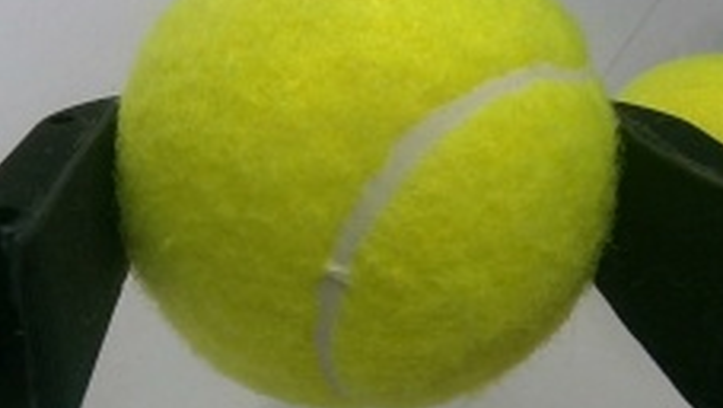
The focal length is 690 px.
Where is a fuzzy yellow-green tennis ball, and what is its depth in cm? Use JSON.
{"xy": [371, 132], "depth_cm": 7.7}
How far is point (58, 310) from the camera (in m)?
0.080
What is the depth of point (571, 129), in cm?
8.4
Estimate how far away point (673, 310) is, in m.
0.088
